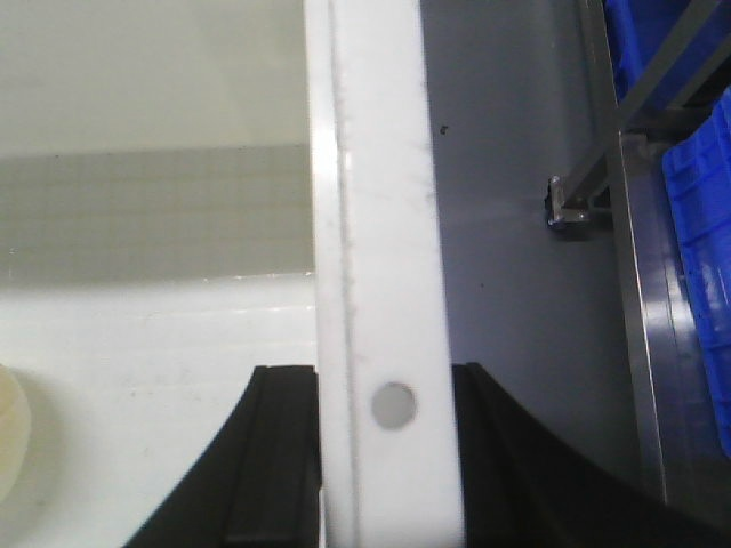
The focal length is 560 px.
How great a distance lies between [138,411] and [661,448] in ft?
2.039

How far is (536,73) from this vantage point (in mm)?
1287

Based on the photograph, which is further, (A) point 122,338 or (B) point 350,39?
(A) point 122,338

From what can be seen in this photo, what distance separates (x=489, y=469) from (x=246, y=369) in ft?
0.709

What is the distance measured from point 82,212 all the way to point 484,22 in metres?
1.234

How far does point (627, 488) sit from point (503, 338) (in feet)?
3.450

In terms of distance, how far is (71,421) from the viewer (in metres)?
0.288

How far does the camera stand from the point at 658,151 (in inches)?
32.22

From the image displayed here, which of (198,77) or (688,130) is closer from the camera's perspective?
(198,77)

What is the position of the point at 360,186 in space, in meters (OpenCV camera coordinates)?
(-0.001, -0.012, 0.094)

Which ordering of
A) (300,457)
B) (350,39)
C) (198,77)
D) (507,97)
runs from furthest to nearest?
1. (507,97)
2. (198,77)
3. (350,39)
4. (300,457)

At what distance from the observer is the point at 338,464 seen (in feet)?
0.265

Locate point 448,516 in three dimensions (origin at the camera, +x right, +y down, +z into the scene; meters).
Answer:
(0.011, 0.034, 0.075)

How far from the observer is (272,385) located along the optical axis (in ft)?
0.323

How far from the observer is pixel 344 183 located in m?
0.096

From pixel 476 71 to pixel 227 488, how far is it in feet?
4.367

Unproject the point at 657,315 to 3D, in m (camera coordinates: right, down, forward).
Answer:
(0.375, 0.077, 0.729)

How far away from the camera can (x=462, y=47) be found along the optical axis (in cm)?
131.9

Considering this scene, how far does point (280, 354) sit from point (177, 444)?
65 millimetres

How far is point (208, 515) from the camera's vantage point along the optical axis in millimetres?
71

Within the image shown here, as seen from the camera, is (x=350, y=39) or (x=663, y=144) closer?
(x=350, y=39)

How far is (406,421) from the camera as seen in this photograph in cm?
8.1

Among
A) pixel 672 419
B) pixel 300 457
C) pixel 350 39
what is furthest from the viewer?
pixel 672 419
